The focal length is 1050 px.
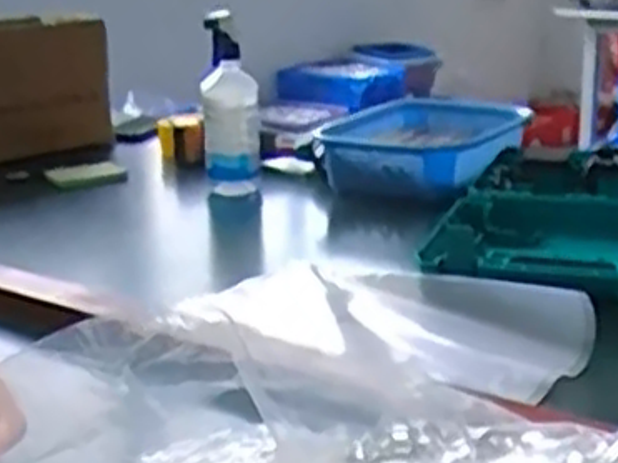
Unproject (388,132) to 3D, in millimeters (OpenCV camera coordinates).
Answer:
(103, -129, 1366)

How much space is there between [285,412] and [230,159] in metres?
0.719

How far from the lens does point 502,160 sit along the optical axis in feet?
3.976

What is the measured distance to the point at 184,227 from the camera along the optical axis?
135.3 cm

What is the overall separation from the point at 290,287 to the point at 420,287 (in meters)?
0.146

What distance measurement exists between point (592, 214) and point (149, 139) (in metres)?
0.723

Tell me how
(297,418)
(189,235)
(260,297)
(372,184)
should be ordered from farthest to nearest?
(189,235)
(372,184)
(260,297)
(297,418)

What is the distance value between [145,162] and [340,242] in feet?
1.262

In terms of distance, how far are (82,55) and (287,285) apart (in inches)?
21.91

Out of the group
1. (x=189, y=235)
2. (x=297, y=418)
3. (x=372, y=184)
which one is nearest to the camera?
(x=297, y=418)

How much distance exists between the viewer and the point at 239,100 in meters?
1.198

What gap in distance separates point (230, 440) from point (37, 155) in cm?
106.7

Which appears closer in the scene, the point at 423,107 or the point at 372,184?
the point at 372,184

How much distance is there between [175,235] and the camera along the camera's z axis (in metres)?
1.345

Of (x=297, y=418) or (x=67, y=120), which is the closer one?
(x=297, y=418)

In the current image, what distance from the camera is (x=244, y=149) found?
4.014 feet

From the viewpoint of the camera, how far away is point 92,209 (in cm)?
131.0

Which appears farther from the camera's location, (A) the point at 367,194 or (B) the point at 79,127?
(B) the point at 79,127

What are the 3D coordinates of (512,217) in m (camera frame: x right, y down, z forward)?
(0.204, -0.014, 1.061)

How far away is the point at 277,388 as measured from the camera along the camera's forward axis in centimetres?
52.7

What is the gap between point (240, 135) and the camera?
47.79 inches

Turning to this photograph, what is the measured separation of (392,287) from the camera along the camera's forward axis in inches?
36.05

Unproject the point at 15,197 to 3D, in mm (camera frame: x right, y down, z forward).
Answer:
(-368, -43, 1302)
